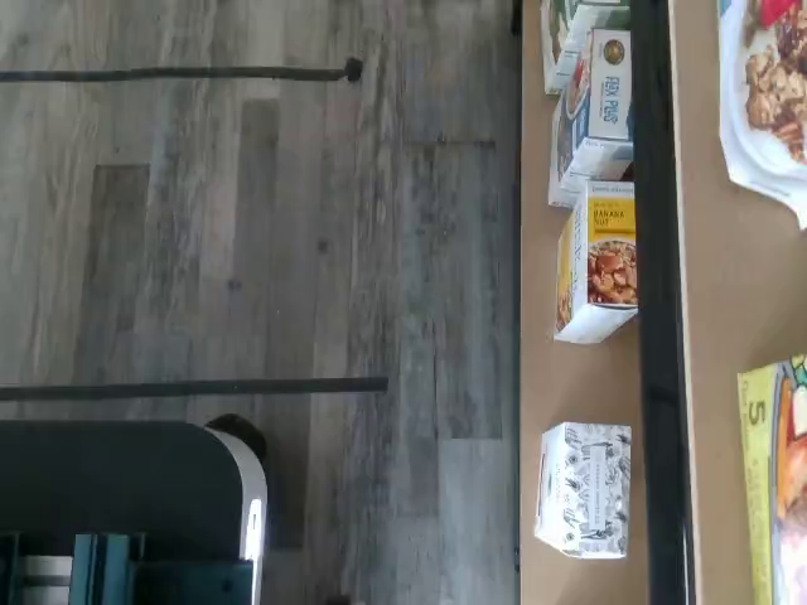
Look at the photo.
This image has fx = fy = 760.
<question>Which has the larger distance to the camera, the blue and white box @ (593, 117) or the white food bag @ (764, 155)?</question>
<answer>The blue and white box.</answer>
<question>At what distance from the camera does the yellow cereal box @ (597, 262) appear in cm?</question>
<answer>Around 76.7 cm.</answer>
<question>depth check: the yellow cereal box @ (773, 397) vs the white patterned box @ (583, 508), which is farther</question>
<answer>The white patterned box.</answer>
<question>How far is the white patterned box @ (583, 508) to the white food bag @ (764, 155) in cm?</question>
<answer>Around 50.9 cm.</answer>
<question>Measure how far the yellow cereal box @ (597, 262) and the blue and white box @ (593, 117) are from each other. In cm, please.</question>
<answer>Around 15.6 cm.</answer>
